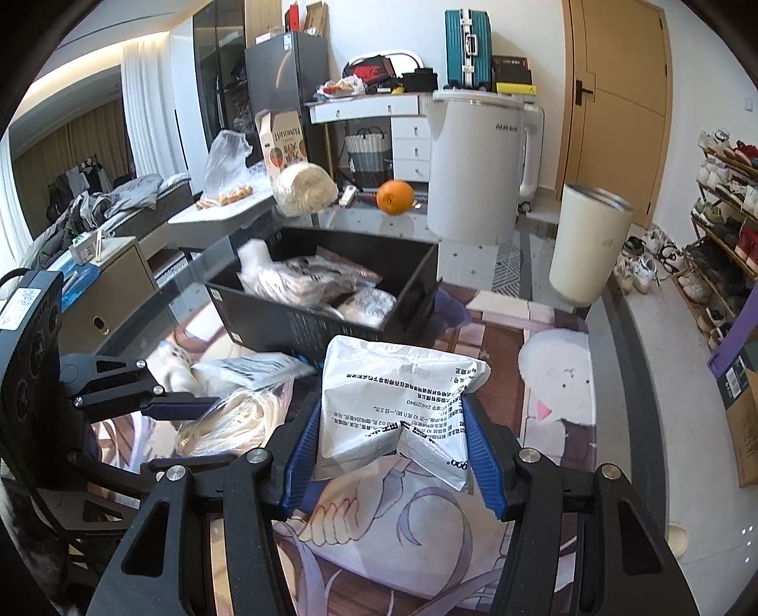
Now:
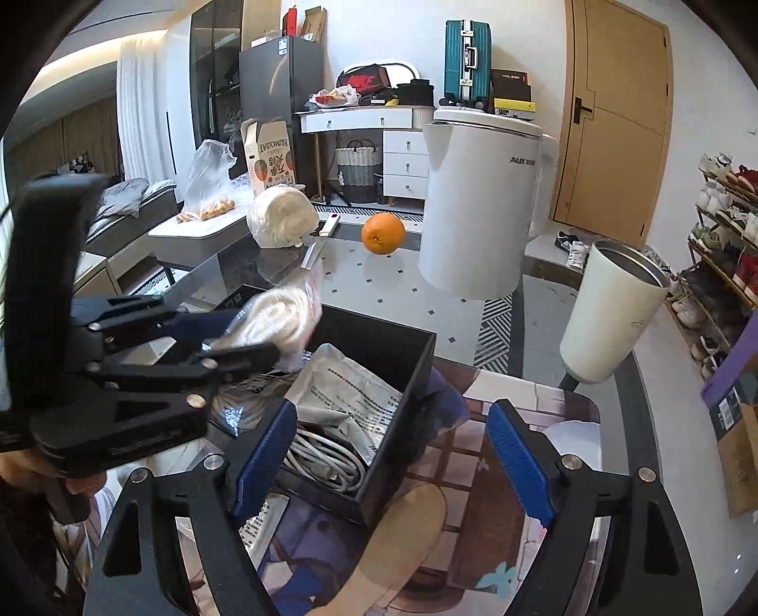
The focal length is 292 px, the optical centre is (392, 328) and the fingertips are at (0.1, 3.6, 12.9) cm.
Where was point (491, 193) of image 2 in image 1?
[482, 155]
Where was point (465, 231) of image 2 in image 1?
[464, 188]
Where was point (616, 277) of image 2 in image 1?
[585, 204]
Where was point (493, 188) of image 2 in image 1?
[484, 151]
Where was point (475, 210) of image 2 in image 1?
[470, 170]
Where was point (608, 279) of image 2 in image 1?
[579, 207]
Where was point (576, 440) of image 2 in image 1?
[564, 344]
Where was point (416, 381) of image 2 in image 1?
[421, 272]
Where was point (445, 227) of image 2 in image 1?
[446, 186]
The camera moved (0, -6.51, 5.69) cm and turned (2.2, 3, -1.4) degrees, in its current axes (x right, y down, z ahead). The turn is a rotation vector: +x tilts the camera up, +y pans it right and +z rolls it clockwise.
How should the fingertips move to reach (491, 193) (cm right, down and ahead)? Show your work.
Same point in image 1: (482, 155)
Lens distortion: too large to triangulate
Estimated depth: about 26.9 cm
Right of the camera: about 10.2 cm
Down from the camera: about -14.1 cm
Offset = (right, down, depth) - fingertips = (10.2, -14.1, 26.9) - (0.1, 3.6, 12.9) = (10.1, -17.7, 14.0) cm
Would closing now pinch that exact spot? no
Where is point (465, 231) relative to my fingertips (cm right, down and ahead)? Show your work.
Same point in image 1: (464, 188)
Lens distortion: too large to triangulate
Estimated depth: about 30.6 cm
Right of the camera: about 8.1 cm
Down from the camera: about -10.8 cm
Offset = (right, down, depth) - fingertips = (8.1, -10.8, 30.6) - (0.1, 3.6, 12.9) = (8.0, -14.4, 17.7) cm
Would closing now pinch that exact spot? no
